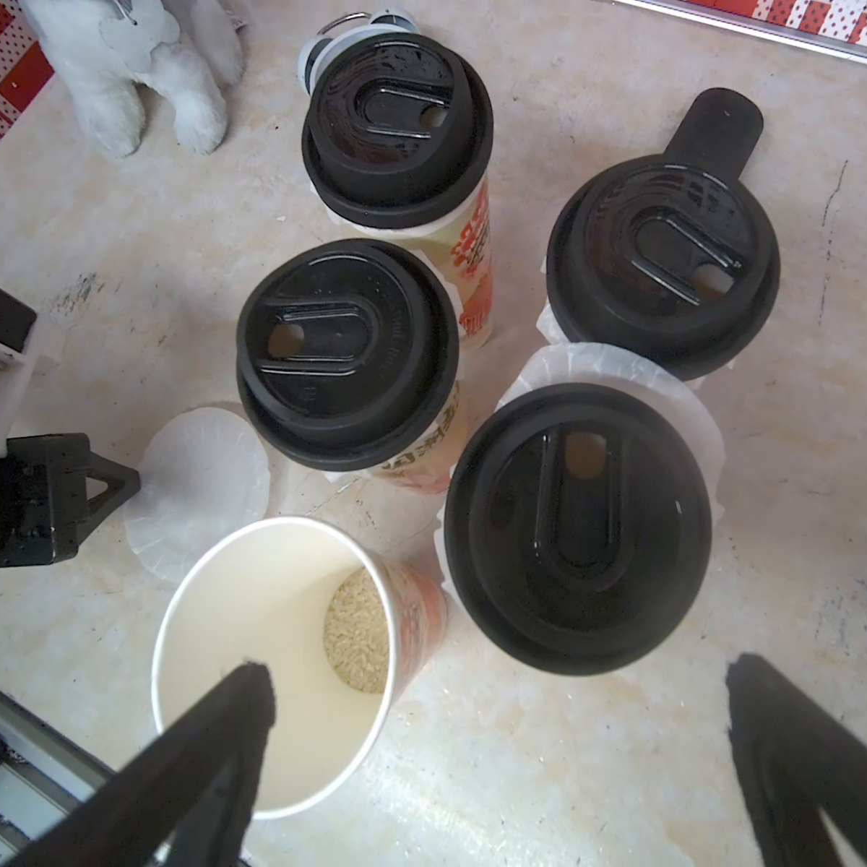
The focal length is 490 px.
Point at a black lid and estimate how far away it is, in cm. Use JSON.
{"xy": [578, 503], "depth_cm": 15.7}
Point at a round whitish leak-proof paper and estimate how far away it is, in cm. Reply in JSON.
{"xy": [207, 477], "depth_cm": 36.8}
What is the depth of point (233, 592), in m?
0.20
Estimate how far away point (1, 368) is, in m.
0.29
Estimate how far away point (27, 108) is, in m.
0.49
